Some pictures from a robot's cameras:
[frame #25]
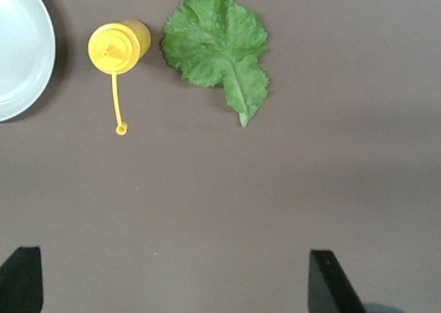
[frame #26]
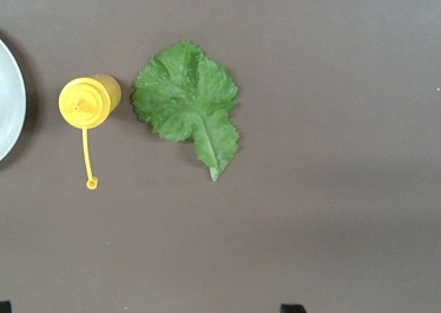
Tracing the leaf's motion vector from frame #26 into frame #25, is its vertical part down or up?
up
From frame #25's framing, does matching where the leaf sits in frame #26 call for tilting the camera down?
no
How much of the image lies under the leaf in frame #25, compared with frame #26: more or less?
more
